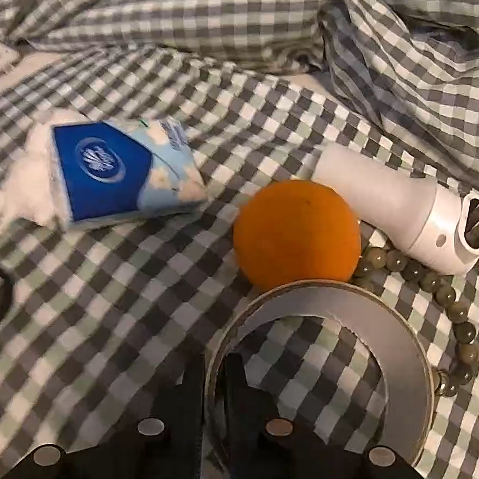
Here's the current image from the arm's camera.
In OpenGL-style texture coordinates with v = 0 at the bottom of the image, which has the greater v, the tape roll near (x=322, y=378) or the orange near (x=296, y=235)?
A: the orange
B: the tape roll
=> A
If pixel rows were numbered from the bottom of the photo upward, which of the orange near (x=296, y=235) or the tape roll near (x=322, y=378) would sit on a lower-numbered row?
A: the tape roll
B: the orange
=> A
